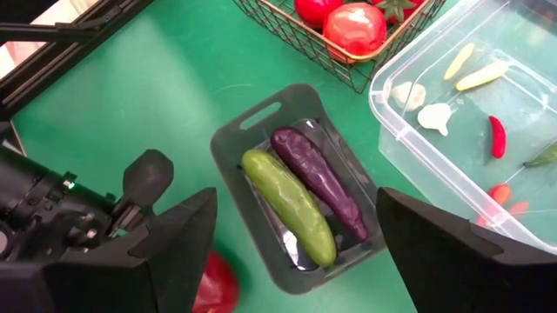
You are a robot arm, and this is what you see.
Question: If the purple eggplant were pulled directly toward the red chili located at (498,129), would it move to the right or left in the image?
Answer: right

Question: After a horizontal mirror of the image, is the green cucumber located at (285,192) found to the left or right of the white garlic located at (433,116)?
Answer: right

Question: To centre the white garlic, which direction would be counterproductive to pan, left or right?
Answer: left

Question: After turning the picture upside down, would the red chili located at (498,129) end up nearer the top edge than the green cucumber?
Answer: no

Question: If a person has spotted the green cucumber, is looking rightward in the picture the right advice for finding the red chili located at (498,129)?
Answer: yes

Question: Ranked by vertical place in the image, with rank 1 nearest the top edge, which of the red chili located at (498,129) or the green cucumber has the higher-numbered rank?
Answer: the green cucumber

